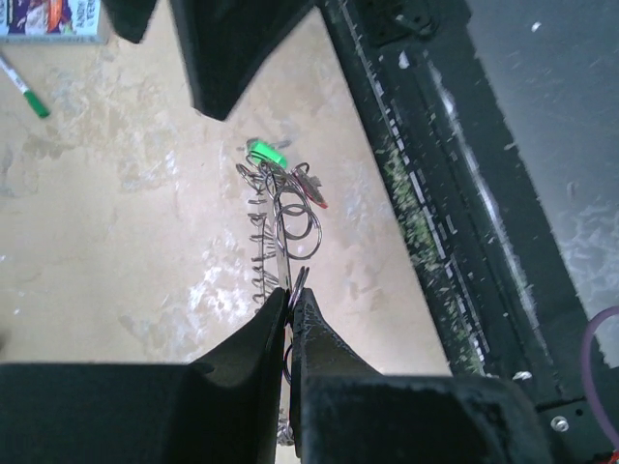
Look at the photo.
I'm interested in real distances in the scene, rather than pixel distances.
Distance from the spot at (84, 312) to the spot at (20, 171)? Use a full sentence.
Measured point to point, the spot at (20, 171) and the spot at (84, 312) are 20.8cm apart.
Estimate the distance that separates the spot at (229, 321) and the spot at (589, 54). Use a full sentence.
Taking depth into account, the spot at (229, 321) and the spot at (589, 54) are 47.7cm apart.
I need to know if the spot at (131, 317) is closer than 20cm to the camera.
No
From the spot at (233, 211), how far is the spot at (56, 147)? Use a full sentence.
Measured point to point, the spot at (233, 211) and the spot at (56, 147) are 25.7cm apart.
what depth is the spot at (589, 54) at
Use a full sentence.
By my estimate, the spot at (589, 54) is 38.8cm from the camera.
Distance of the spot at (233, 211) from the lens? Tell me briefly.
The spot at (233, 211) appears at a camera distance of 43.4cm.
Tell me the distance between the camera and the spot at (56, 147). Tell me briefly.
The spot at (56, 147) sits 47.9cm from the camera.
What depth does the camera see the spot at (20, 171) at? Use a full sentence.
The spot at (20, 171) has a depth from the camera of 48.3cm.
